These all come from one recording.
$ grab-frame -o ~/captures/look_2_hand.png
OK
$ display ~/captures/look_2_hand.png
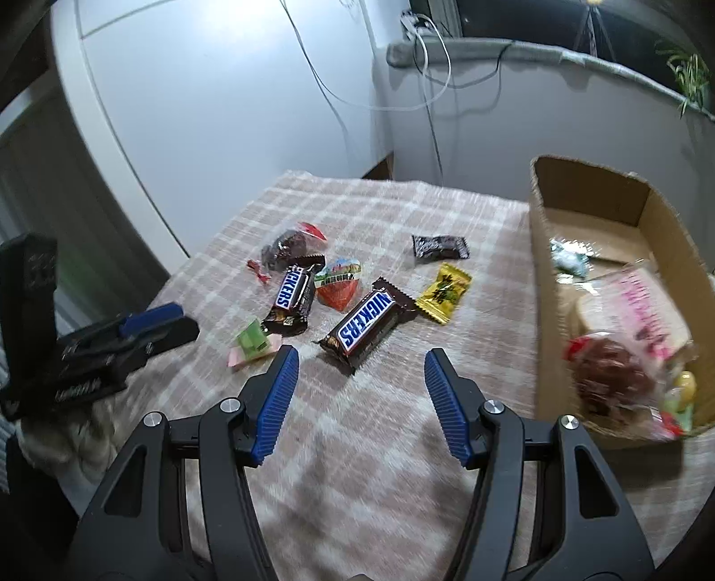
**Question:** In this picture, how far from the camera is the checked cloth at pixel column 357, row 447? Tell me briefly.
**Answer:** Its depth is about 5.6 inches.

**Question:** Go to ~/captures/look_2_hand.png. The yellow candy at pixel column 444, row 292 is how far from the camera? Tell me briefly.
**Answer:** Around 7.8 inches.

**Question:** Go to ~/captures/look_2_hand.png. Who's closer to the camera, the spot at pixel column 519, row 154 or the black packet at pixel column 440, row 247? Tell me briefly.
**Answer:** The black packet at pixel column 440, row 247, by the look of it.

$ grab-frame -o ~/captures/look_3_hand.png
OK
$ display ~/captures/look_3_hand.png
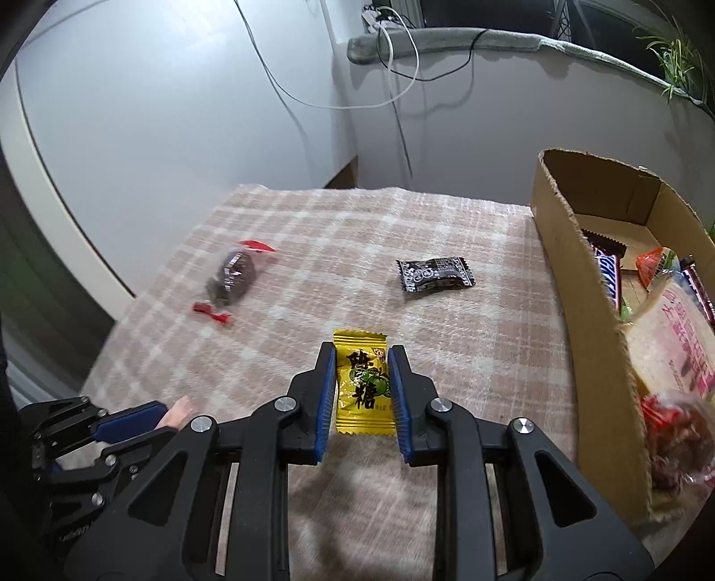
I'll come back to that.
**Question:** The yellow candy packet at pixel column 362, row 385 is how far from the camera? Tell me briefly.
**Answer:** 4.3 inches or so.

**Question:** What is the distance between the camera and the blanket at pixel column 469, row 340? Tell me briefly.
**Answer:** It's about 5.9 inches away.

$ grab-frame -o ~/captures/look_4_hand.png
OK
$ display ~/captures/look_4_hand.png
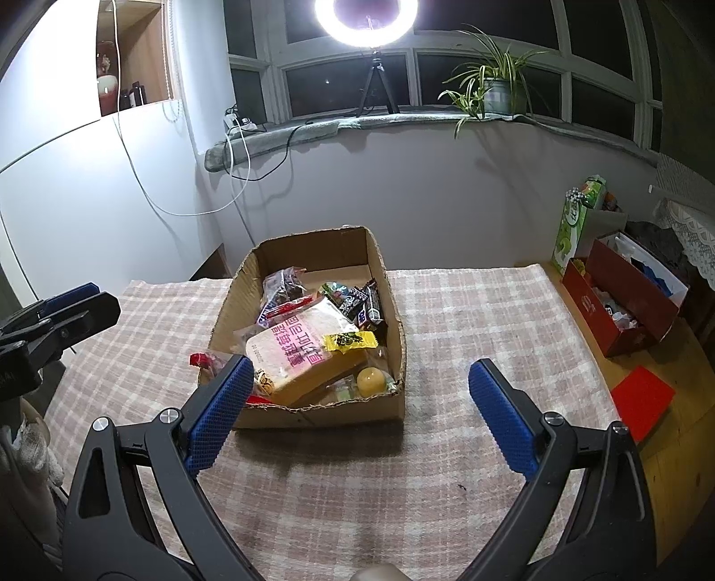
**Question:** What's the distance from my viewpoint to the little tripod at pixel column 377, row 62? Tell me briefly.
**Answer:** The camera is 21.7 inches from the little tripod at pixel column 377, row 62.

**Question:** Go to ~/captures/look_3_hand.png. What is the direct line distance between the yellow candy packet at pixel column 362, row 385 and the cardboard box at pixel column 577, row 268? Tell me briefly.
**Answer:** The distance is about 4.9 inches.

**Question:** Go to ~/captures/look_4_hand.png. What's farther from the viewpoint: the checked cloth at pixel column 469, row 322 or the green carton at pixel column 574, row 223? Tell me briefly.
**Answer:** It would be the green carton.

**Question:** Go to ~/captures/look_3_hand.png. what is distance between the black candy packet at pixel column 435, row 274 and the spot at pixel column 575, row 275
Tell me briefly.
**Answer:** Straight line: 3.5 inches.

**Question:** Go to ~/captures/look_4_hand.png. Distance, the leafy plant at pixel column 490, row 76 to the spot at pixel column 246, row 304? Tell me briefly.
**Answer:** My estimate is 27.1 inches.

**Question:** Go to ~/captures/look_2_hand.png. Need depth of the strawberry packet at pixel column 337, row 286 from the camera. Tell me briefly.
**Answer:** Its depth is about 8.6 inches.

